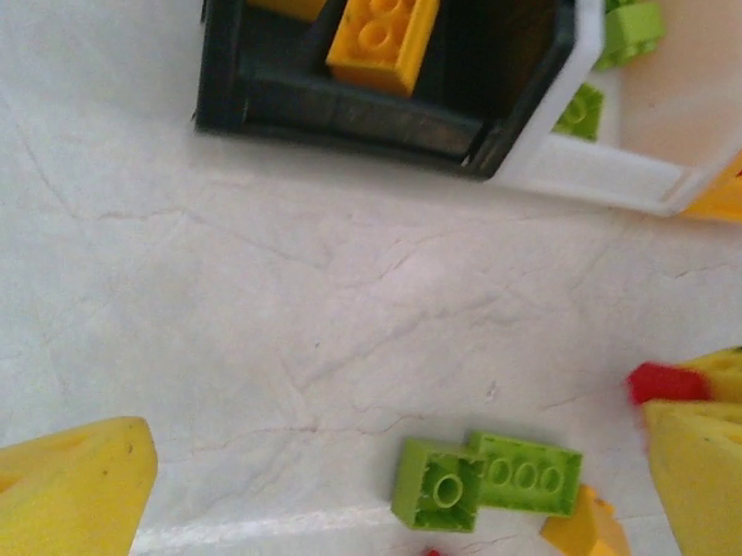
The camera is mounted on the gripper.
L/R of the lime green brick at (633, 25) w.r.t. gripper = right
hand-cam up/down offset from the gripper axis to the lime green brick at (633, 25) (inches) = 2.6 up
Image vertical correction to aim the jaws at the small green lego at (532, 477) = down
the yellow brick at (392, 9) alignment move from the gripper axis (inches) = 0.1 left, 2.9 up
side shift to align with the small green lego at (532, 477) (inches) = 2.5 right
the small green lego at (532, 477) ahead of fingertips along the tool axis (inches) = 3.8
